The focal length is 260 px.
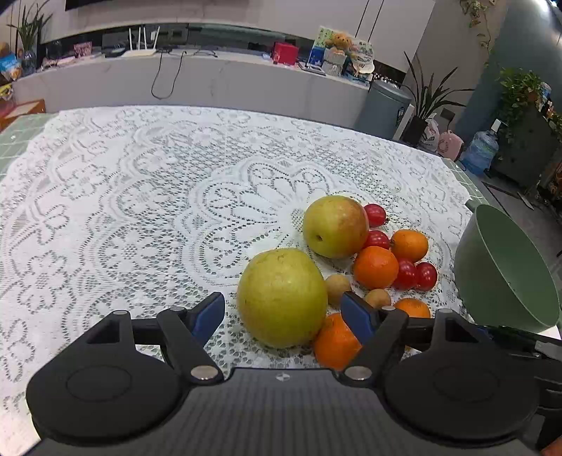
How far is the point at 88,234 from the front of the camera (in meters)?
0.21

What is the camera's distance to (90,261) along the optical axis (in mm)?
191

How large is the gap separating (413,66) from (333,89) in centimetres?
77.9

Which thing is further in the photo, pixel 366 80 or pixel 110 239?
pixel 366 80

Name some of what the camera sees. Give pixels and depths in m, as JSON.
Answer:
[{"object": "table", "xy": [141, 196], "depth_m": 0.258}]

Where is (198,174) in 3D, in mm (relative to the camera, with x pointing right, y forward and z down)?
(-103, 305, -74)

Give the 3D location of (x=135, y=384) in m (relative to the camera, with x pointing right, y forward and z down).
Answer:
(-0.036, 0.048, 0.036)

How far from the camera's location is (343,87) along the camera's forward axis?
1.38 m

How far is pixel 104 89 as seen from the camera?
43.40 inches

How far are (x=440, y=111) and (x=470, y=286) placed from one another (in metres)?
2.31

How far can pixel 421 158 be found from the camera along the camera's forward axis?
53.2 cm

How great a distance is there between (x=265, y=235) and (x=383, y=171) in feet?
0.91

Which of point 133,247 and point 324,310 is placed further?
point 133,247

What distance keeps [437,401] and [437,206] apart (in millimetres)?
440

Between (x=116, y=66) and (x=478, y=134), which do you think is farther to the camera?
(x=478, y=134)

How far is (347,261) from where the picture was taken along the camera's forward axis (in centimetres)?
26.7

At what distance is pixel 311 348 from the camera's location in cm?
19.6

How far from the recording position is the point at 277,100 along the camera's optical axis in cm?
140.9
